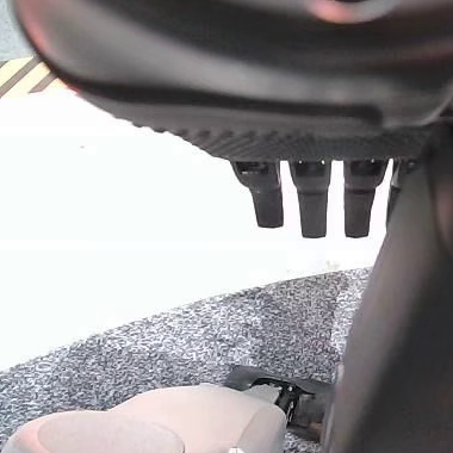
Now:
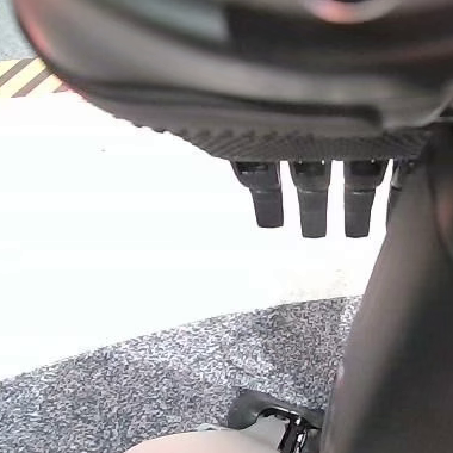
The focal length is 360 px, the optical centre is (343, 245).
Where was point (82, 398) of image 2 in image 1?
[78, 384]
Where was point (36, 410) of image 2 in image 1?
[33, 399]
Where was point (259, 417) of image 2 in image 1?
[252, 386]
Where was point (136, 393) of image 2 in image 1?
[131, 376]
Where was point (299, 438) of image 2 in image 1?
[292, 404]
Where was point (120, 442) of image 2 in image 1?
hidden
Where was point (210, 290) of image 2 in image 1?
[197, 273]
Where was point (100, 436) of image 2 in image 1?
hidden
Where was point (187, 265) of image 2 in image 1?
[173, 251]
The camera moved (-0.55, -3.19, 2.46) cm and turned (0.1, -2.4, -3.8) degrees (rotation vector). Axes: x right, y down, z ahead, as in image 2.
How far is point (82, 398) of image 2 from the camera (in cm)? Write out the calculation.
In image 1: (78, 384)
Lens distortion: small
Without the rotation = (78, 384) rotated by (-0.1, 2.4, 3.8) degrees = (92, 364)
Shift in y = 364 − 398 = -34 px
Pixels from centre = 364 − 245 = 119 px
Depth = (focal length × move down − pixels from centre × move ahead) ÷ shift = (360 × (-3.19) − 119 × 2.46) ÷ (-34) = (-1148.4 − 292.74) ÷ (-34) = -1441.14 ÷ (-34) = 42.4 cm
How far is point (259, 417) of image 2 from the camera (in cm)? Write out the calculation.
In image 1: (252, 386)
Lens distortion: small
Without the rotation = (252, 386) rotated by (-0.1, 2.4, 3.8) degrees = (259, 380)
Shift in y = 380 − 417 = -37 px
Pixels from centre = 380 − 245 = 135 px
Depth = (focal length × move down − pixels from centre × move ahead) ÷ shift = (360 × (-3.19) − 135 × 2.46) ÷ (-37) = (-1148.4 − 332.1) ÷ (-37) = -1480.5 ÷ (-37) = 40.0 cm
